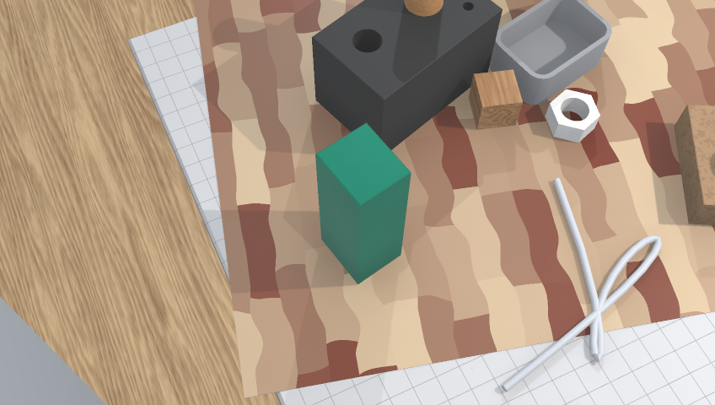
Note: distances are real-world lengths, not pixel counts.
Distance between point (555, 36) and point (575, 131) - 3.8 in
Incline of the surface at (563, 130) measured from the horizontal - 90°
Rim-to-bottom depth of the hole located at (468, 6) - 0.3 in
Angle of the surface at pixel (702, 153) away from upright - 90°
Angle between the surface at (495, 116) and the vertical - 0°
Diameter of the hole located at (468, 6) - 0.3 in
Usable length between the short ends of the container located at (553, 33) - 2.9 in
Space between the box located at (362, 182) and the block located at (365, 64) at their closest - 1.8 in
